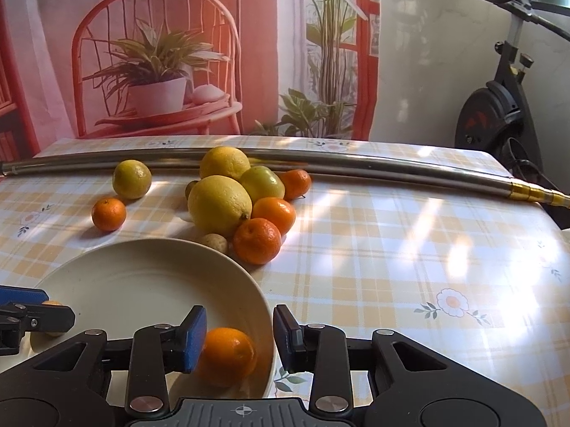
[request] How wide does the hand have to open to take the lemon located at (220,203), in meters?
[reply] 0.054 meters, roughly.
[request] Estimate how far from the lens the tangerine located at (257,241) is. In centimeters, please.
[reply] Roughly 24.9 centimeters.
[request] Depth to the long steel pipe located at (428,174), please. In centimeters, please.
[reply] I'd estimate 33.7 centimeters.
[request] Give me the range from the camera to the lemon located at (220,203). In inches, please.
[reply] The camera is 10.5 inches from the lemon located at (220,203).
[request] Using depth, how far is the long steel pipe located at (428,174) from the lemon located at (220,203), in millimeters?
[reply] roughly 267 millimeters
